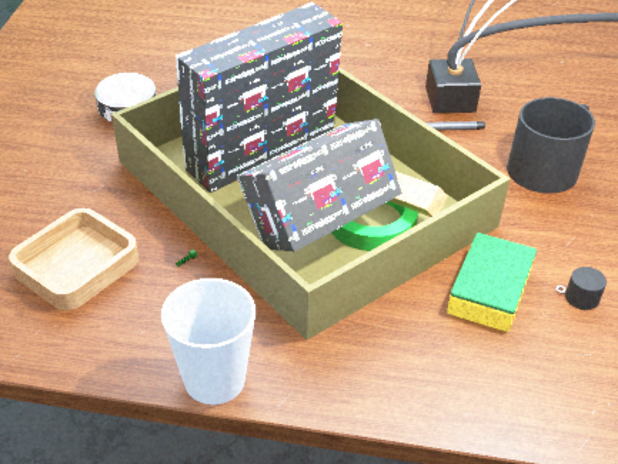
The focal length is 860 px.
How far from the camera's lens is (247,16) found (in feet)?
4.76

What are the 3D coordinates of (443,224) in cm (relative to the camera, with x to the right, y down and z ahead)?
(15.0, -0.7, 98.1)

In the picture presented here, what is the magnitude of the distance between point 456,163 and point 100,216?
43.6cm

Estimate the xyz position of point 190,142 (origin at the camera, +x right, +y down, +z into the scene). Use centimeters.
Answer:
(-14.9, -11.2, 108.8)

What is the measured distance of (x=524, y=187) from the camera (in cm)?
113.0

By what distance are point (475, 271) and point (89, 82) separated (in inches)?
26.29

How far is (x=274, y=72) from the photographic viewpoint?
105.9 cm

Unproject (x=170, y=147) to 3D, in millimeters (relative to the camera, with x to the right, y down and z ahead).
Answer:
(-188, -114, 1176)

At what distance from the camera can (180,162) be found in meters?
1.15

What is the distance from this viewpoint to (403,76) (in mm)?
1322

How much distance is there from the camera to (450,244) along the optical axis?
40.08 inches

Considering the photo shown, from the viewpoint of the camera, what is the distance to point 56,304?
0.95 metres

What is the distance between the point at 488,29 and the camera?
1.21 m

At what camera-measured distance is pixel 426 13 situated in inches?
57.61

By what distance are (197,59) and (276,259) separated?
269 millimetres
